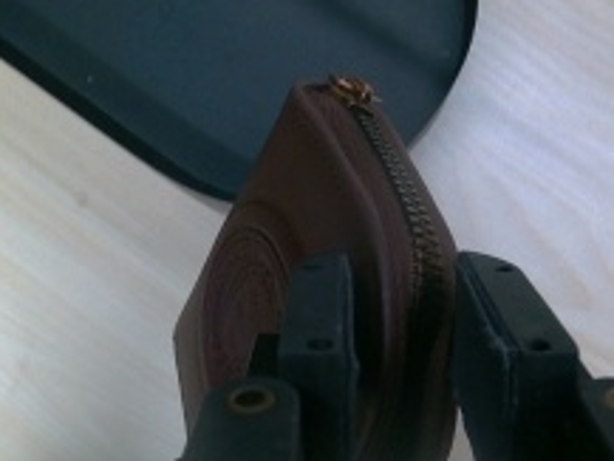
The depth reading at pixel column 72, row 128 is 27.6 centimetres.
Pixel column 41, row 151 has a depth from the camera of 27.9 centimetres.
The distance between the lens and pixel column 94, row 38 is 27.1 centimetres.
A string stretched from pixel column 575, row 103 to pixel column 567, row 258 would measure 6.3 centimetres.
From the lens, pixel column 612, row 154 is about 24.2 centimetres away.
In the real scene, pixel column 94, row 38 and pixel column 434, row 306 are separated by 21.4 centimetres, point to point.
